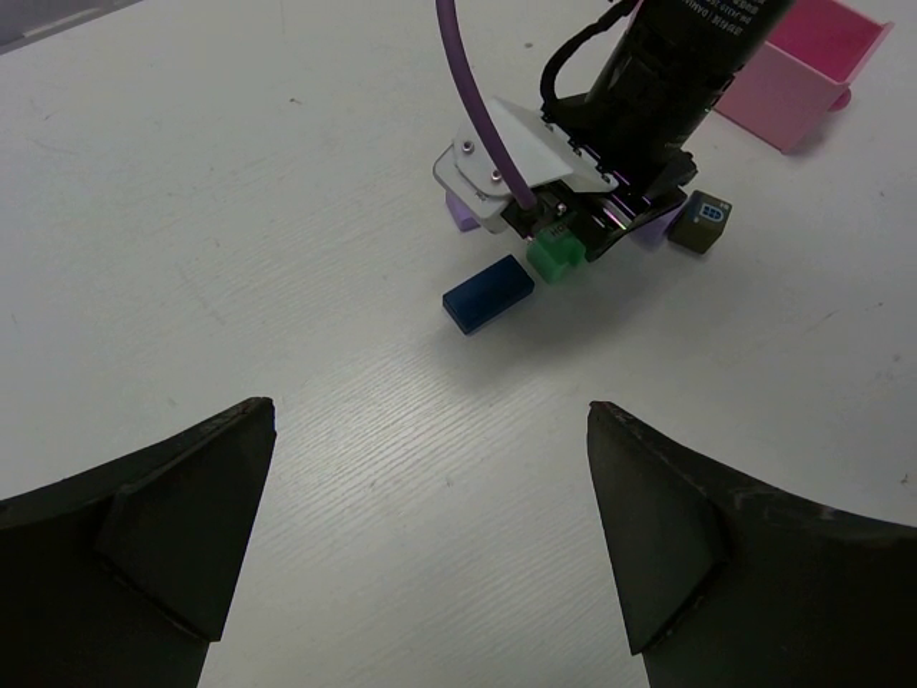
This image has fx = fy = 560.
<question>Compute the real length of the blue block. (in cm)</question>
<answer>6.2</answer>
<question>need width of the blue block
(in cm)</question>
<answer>3.1</answer>
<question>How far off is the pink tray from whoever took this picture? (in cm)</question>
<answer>39.6</answer>
